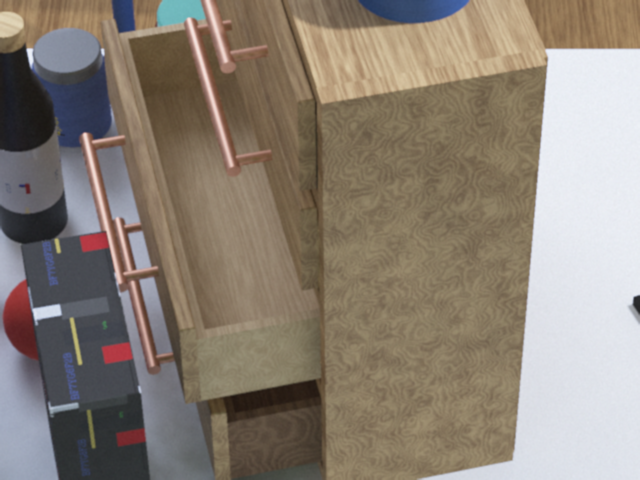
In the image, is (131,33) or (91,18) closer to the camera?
(131,33)

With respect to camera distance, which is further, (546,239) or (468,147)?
(546,239)

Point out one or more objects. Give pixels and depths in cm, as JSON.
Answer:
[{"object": "jar", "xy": [74, 83], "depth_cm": 204.4}]

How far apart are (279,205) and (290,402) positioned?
16.7 centimetres

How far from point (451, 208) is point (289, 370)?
0.211 m

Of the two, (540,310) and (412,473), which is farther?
(540,310)

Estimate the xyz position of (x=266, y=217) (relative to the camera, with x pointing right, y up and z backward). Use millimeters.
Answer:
(-43, 18, -1880)

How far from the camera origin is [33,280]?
5.582 ft

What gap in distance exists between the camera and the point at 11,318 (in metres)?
1.903

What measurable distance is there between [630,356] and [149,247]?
41.6cm

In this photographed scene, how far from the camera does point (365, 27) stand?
1.571m

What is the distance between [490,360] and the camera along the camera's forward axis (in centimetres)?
176.5

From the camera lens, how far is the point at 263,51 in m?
1.639

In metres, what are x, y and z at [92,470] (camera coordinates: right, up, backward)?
(-0.164, -0.166, -1.684)

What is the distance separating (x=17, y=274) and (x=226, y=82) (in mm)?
244

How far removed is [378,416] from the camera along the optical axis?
70.21 inches

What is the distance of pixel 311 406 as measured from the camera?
1.796 metres

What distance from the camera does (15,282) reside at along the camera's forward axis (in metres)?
1.999
